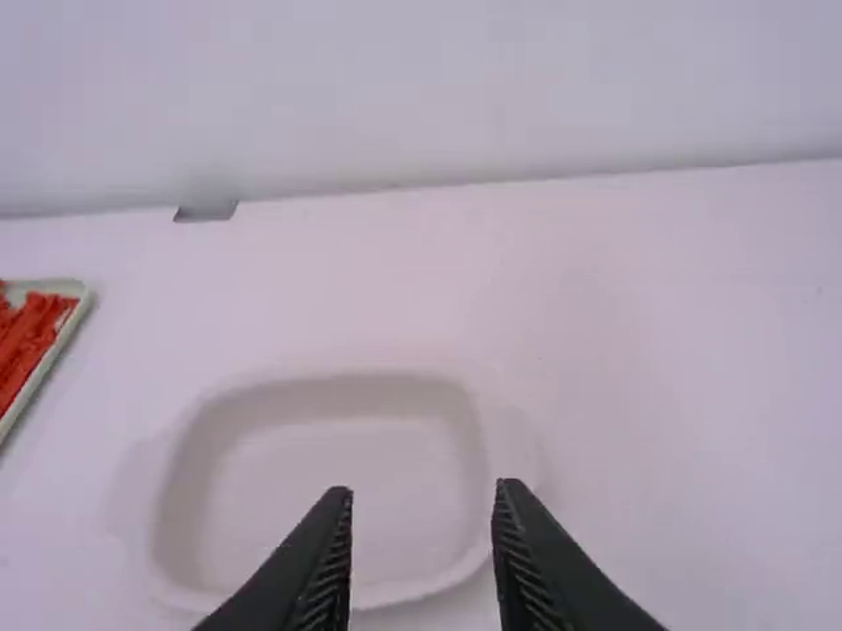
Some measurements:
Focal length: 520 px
Would the gripper still be short of the shallow white dish at pixel (419,443) after advancing 38 cm in the direction it points? Return a boolean.
false

Compute the lateral displacement of the shallow white dish at pixel (419,443) from the center of the fingertips. Give it in cm.
0.4 to the left

